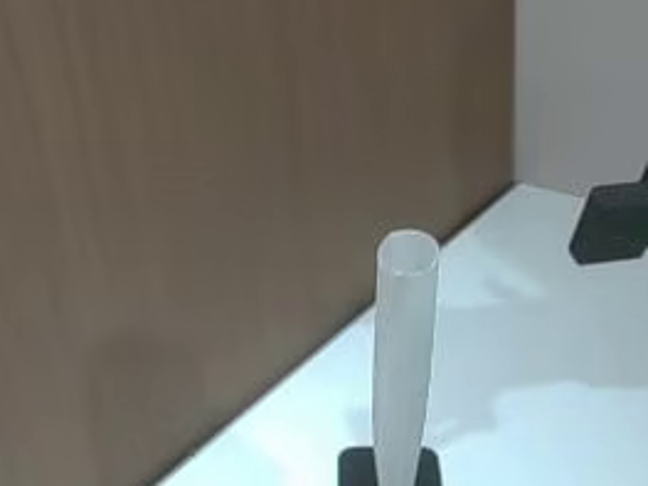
Input: Please report the distance between the lens and the spot at x=40, y=334.
A: 473 mm
B: 668 mm
C: 944 mm
Output: A
Input: Depth reading at the spot at x=326, y=97?
A: 1491 mm
B: 607 mm
C: 951 mm
Output: B
Input: Distance of the spot at x=97, y=196 from the lens?
A: 249 mm
B: 477 mm
C: 130 mm
Output: B
Input: Find the depth of the spot at x=25, y=356.
A: 783 mm
B: 169 mm
C: 470 mm
D: 282 mm
Output: C
